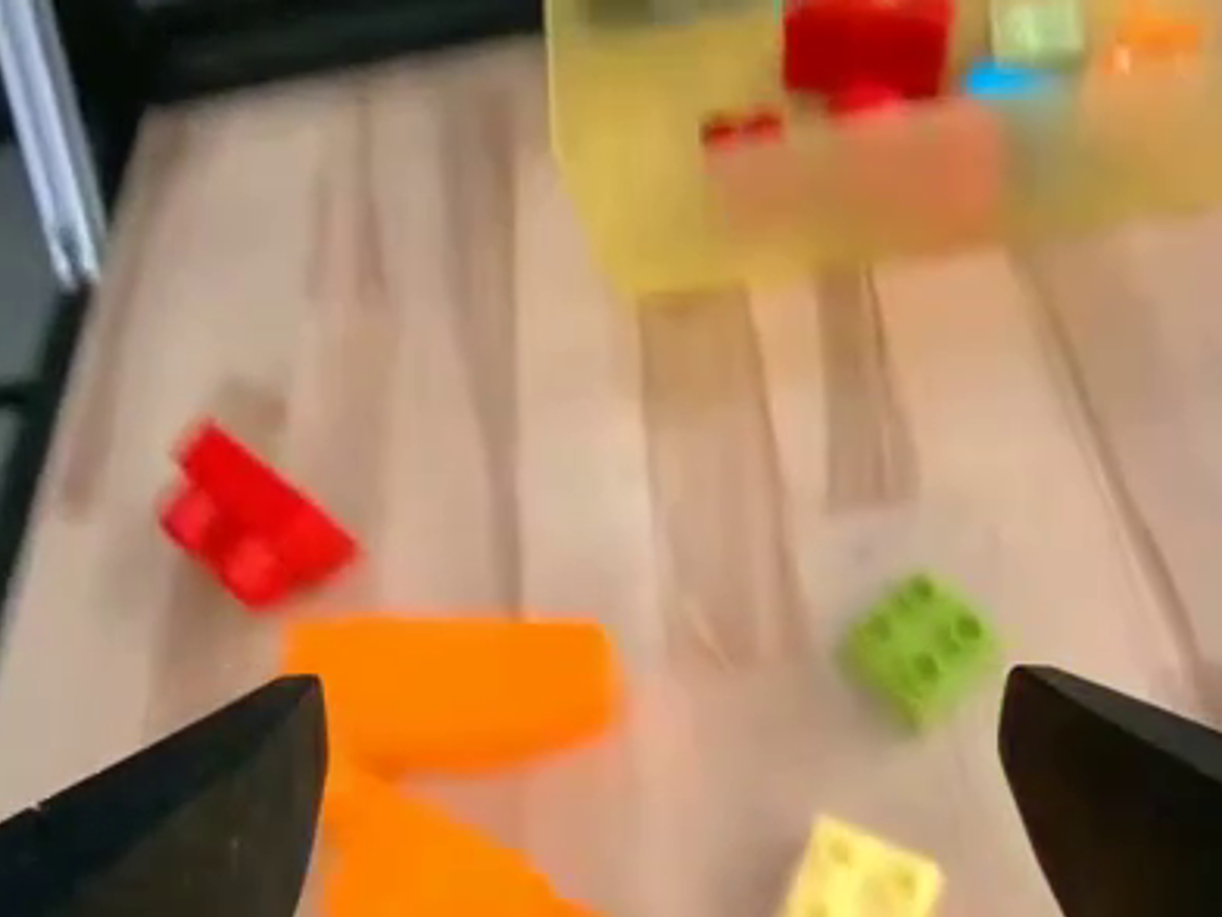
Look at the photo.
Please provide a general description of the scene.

Brightly coloured toy-like blocks in red, orange, green and yellow lie on a light wooden surface. A translucent yellow container holding further colourful pieces stands towards the upper right. Two dark gripper fingers are visible at the lower edges, and the image is somewhat blurred.

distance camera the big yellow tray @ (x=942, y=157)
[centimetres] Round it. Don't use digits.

Thirty-three centimetres

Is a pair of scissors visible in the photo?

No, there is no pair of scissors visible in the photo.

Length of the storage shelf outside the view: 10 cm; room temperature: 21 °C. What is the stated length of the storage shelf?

10 cm

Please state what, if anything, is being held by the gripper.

The gripper does not appear to be holding anything, as its dark jaws are open and apart.

